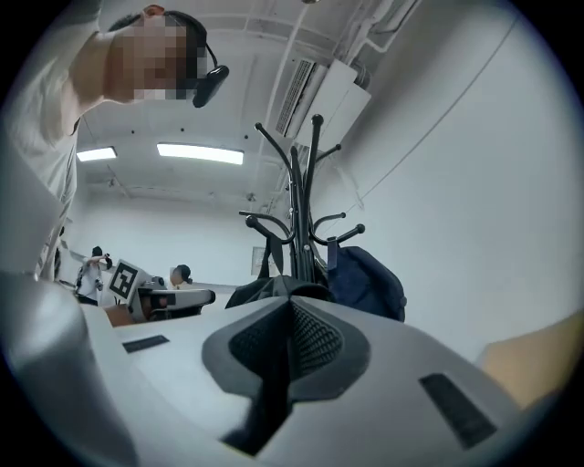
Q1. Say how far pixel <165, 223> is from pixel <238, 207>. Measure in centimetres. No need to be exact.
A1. about 156 cm

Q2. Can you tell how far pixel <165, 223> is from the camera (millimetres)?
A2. about 2152 mm

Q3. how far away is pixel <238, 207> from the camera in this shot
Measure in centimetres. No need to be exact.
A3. about 288 cm

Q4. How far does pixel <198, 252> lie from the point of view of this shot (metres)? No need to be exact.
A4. about 2.22 m

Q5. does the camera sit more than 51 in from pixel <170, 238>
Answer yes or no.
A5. yes

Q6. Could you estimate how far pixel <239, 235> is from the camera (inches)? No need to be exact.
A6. about 104 in

